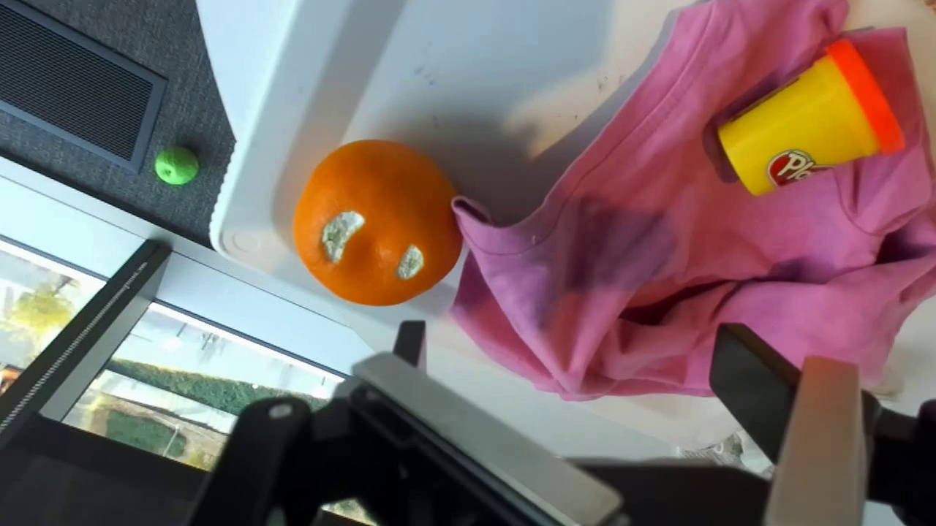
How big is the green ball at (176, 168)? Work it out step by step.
True size ≈ 8.6 cm
Edge pixels: (176, 145), (176, 185)
Size in pixels = 185 - 145 = 40 px
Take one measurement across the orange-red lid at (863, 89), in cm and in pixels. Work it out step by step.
True size ≈ 4.8 cm
Edge pixels: (837, 41), (897, 151)
Size in pixels = sqrt((897 - 837)^2 + (151 - 41)^2) = 125 px
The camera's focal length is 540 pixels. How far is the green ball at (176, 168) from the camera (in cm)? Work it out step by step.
Depth = focal length * true size / size in pixels = 540 * 8.6 / 40 = 116.1 cm
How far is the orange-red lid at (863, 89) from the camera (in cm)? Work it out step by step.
Depth = focal length * true size / size in pixels = 540 * 4.8 / 125 = 20.7 cm
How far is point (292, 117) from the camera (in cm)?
24.5
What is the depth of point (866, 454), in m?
0.092
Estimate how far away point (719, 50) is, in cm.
22.7
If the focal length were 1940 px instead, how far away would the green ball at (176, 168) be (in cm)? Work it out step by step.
Depth = focal length * true size / size in pixels = 1940 * 8.6 / 40 = 417.1 cm
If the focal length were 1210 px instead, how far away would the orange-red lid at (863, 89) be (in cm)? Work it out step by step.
Depth = focal length * true size / size in pixels = 1210 * 4.8 / 125 = 46.5 cm
